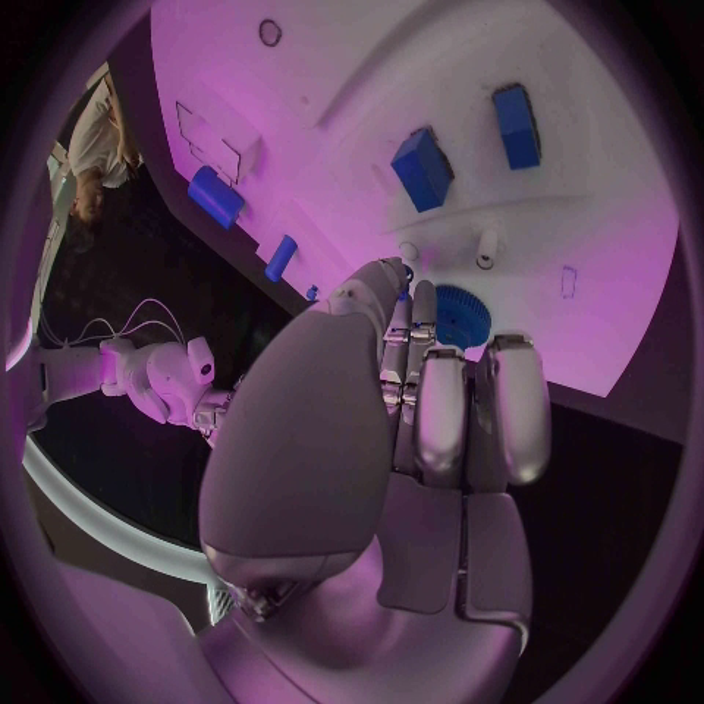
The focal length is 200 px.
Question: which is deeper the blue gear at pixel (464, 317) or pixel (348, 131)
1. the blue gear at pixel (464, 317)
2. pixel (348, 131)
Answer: 1

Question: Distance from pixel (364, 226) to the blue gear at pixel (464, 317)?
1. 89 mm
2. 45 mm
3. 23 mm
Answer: 1

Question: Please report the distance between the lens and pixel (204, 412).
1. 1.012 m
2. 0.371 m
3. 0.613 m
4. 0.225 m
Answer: 4

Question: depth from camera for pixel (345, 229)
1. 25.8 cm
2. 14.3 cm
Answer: 2

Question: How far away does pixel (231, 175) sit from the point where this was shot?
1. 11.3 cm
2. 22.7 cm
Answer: 1

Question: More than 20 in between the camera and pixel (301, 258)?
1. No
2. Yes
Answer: 1

